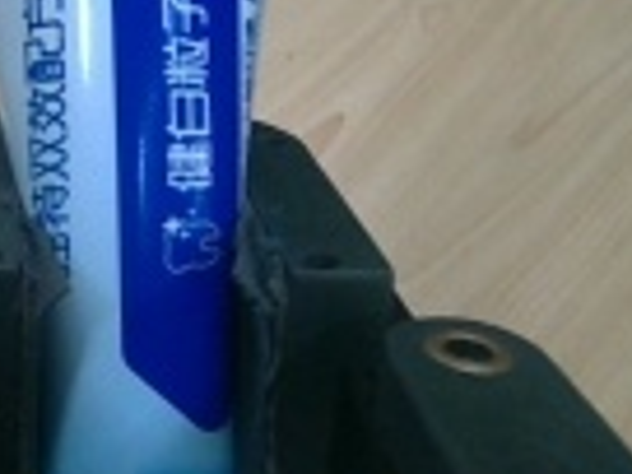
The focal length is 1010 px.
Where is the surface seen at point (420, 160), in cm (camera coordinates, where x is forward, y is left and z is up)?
(38.1, -3.5, 2.8)

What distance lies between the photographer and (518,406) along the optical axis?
0.077 m

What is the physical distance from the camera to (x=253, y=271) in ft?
0.296

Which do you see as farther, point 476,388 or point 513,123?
point 513,123

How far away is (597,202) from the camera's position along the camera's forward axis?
0.390 metres

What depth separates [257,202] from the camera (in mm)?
95

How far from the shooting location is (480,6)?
1.440 ft

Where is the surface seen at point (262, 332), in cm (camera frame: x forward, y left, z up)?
(8.6, 0.5, -0.8)

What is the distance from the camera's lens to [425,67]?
0.410 metres

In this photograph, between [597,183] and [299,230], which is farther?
[597,183]

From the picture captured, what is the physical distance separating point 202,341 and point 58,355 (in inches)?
0.50

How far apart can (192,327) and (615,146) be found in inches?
13.47

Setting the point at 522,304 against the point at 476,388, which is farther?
the point at 522,304

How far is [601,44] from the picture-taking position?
44.2 cm

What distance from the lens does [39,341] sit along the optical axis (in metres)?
0.087

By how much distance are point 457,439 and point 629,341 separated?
29.8cm

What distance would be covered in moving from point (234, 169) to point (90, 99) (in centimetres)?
1.4

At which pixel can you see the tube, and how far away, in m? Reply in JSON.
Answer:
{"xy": [155, 118], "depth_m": 0.087}
